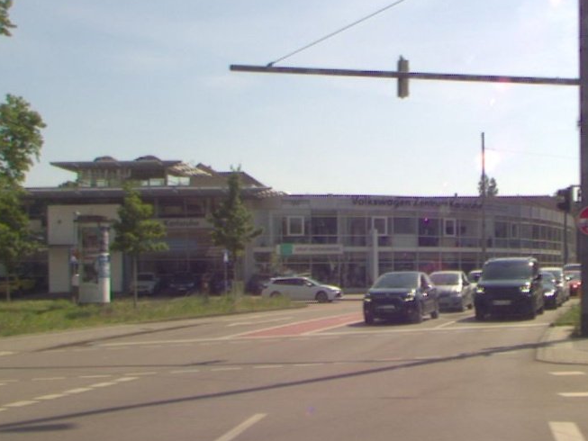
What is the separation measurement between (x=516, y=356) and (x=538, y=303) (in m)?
12.2

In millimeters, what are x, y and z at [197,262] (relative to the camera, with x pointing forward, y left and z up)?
(75155, 7971, -3468)

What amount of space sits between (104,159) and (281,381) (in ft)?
215

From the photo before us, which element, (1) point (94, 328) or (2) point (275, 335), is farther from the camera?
(1) point (94, 328)

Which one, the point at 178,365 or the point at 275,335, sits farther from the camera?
the point at 275,335

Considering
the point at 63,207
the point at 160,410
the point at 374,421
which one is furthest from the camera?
the point at 63,207

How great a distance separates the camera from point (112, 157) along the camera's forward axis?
7604 cm

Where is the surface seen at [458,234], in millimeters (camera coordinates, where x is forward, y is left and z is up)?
(71769, -13564, -1144)

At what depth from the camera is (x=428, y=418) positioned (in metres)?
8.91

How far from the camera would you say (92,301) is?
41.4 metres

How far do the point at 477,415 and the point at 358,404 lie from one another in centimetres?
147

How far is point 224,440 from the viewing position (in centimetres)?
778

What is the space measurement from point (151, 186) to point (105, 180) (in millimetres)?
10783

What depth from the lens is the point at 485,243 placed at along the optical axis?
237 feet

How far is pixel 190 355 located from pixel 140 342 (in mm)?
4690

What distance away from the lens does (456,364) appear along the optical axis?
13.9 meters

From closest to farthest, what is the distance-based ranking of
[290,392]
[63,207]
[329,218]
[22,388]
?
[290,392] < [22,388] < [63,207] < [329,218]

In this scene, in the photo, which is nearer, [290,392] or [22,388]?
[290,392]

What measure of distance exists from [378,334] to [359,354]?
199 inches

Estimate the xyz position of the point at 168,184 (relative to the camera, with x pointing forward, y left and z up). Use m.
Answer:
(73.99, 10.12, 2.74)

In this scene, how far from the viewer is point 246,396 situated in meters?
10.9

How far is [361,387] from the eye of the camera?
1130 centimetres

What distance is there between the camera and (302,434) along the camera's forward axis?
8104 millimetres
